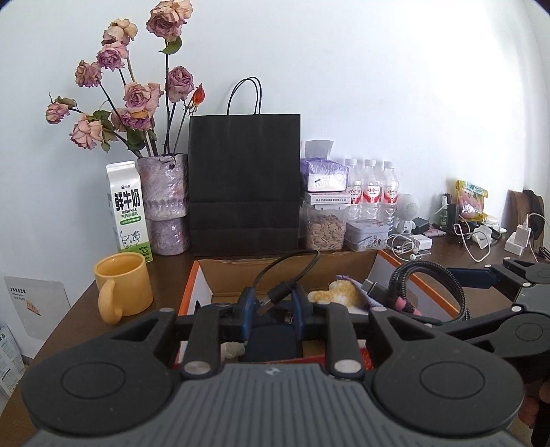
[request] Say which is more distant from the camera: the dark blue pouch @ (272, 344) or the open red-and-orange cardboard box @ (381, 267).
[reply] open red-and-orange cardboard box
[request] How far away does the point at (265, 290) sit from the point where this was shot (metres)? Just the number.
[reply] 0.429
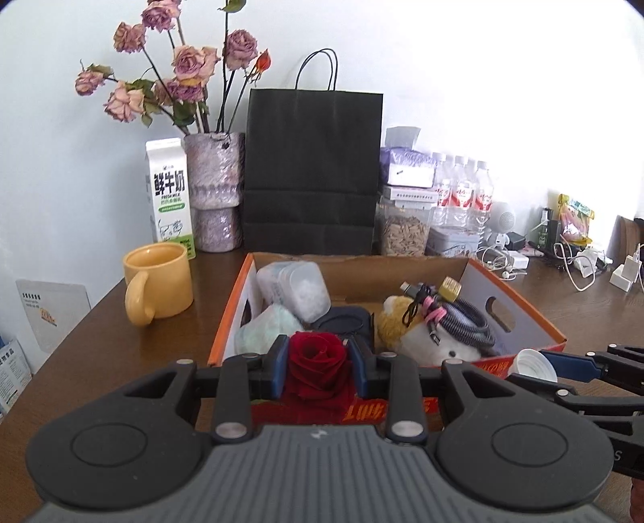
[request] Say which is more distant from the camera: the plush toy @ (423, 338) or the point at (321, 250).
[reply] point at (321, 250)
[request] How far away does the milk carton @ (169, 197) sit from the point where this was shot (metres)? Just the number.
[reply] 0.477
